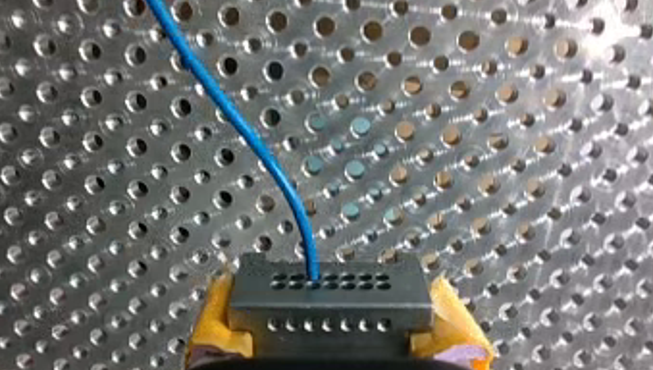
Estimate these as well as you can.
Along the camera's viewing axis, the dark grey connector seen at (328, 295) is 12.8 cm out.
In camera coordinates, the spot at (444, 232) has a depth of 27.0 cm.
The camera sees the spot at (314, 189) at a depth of 26.8 cm.
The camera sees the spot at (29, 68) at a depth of 26.2 cm.
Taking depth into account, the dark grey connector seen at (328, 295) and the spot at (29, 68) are 20.3 cm apart.
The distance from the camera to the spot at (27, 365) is 30.3 cm.
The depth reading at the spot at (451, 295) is 13.6 cm.
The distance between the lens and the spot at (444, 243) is 27.1 cm.
